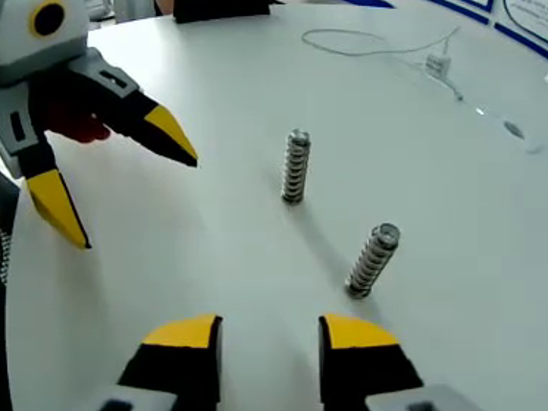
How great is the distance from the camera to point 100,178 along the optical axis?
0.234 metres

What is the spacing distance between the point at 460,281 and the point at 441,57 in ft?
1.262

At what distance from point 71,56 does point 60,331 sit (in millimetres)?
185

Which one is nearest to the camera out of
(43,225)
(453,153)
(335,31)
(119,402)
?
(119,402)

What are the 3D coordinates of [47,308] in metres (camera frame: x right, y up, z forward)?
(-0.143, -0.071, 0.151)

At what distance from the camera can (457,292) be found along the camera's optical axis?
179mm

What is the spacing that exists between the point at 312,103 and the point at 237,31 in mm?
308

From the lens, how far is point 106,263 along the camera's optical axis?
0.594ft

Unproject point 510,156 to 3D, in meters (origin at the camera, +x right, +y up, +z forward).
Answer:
(0.289, 0.051, 0.294)

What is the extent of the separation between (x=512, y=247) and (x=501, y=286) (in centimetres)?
4.7

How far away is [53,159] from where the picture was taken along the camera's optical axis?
140 mm

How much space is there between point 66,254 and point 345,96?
335 millimetres

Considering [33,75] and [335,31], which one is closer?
[33,75]

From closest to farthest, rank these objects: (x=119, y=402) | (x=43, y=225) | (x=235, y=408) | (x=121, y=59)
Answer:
(x=119, y=402), (x=235, y=408), (x=43, y=225), (x=121, y=59)

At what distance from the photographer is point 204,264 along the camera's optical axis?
0.189 m

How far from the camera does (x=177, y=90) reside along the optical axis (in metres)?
0.344

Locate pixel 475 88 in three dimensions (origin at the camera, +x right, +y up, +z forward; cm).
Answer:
(35.1, 19.2, 42.6)

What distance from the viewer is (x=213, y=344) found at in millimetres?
91

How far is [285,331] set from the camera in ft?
0.535

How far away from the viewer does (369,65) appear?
0.437 metres

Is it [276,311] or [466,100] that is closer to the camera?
[276,311]

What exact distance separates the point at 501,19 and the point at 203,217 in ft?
7.630
